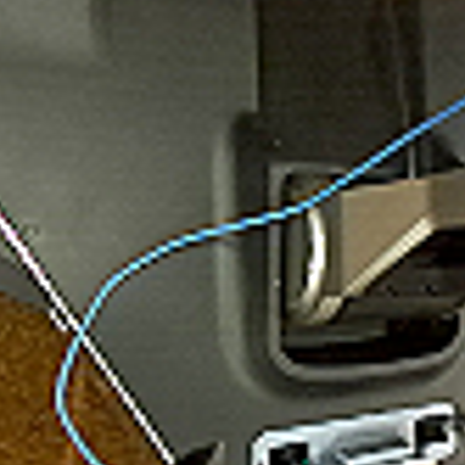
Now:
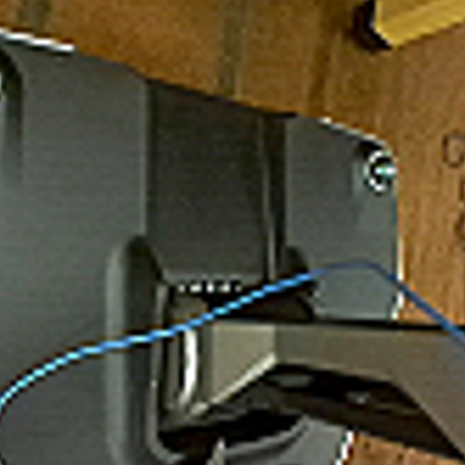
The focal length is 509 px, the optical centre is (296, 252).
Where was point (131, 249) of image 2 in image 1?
[239, 127]
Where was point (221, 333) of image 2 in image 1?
[353, 199]
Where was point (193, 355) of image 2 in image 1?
[318, 238]
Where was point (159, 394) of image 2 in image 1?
[281, 295]
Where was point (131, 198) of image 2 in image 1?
[237, 64]
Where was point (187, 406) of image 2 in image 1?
[315, 301]
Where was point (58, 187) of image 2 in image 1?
[154, 49]
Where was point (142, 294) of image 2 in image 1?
[254, 175]
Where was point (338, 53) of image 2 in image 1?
out of view
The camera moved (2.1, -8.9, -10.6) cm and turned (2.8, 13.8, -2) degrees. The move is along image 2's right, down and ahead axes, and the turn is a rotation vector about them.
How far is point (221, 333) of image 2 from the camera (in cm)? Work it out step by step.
Same point in image 1: (353, 199)
Lens distortion: small
Corrected for the turn = (353, 199) rotated by (-2.8, -13.8, 2) degrees = (231, 224)
Shift in y = 224 − 333 = -109 px
Pixels from centre = 224 − 252 = -28 px
Depth = (focal length × move down − pixels from centre × move ahead) / shift = (509 × (-8.9) − (-28) × (-10.6)) / (-109) = (-4530.1 − 296.8) / (-109) = -4826.9 / (-109) = 44.3 cm
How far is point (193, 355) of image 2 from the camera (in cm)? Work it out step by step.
Same point in image 1: (318, 238)
Lens distortion: small
Corrected for the turn = (318, 238) rotated by (-2.8, -13.8, 2) degrees = (194, 262)
Shift in y = 262 − 355 = -93 px
Pixels from centre = 262 − 252 = 10 px
Depth = (focal length × move down − pixels from centre × move ahead) / shift = (509 × (-8.9) − 10 × (-10.6)) / (-93) = (-4530.1 − (-106)) / (-93) = -4424.1 / (-93) = 47.6 cm
